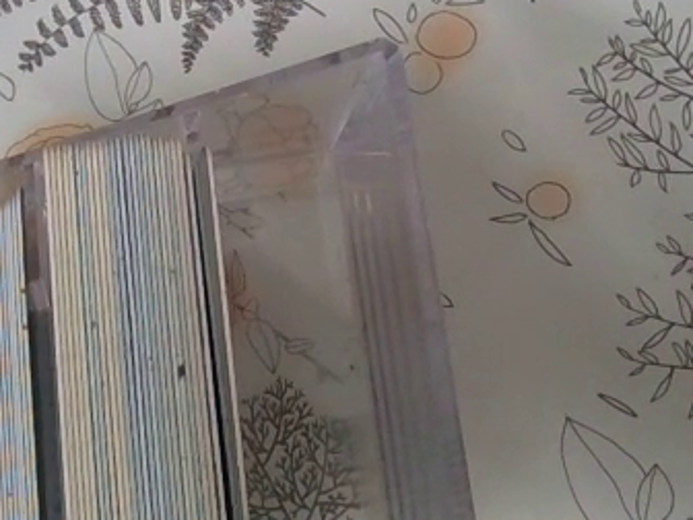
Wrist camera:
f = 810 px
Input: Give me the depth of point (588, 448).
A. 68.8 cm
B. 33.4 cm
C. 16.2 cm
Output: C
